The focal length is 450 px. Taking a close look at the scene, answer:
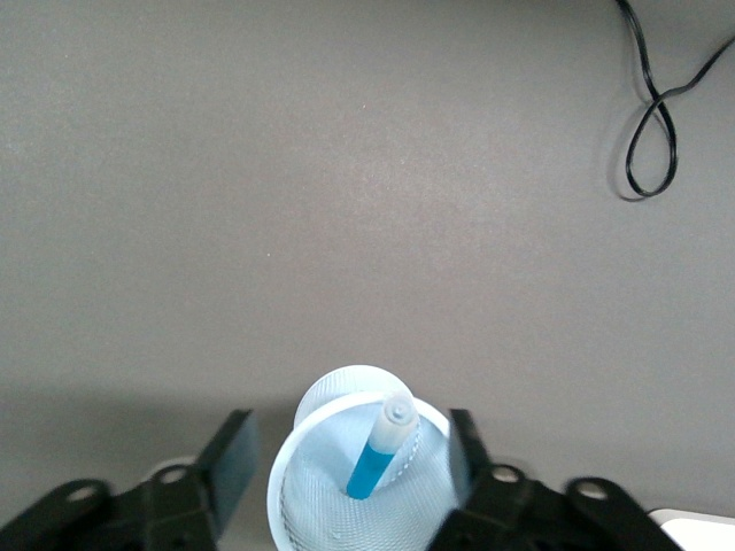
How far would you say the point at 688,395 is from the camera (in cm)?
32.1

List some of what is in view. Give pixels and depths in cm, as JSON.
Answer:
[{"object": "blue cup", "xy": [287, 471], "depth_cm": 18.9}, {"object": "sky-blue marker", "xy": [373, 466], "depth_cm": 21.0}]

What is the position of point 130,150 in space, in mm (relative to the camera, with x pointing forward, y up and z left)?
(271, 78, 147)

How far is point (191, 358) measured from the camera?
27.1 centimetres

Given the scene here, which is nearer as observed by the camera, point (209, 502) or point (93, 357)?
point (209, 502)

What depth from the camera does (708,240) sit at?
1.078 ft

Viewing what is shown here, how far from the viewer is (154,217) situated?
0.890 ft

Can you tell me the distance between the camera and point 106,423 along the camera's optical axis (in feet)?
0.86

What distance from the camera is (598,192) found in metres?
0.32

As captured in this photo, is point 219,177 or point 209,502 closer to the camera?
point 209,502

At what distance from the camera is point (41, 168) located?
263mm

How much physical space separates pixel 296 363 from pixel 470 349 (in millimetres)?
115

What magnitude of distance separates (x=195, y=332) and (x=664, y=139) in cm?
35.7

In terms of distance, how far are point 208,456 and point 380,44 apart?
10.83 inches

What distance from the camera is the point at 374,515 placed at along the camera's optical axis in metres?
0.25

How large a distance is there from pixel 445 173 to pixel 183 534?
261mm

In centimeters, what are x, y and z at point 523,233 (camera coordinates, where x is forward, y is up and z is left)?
(30.7, 3.0, -10.5)
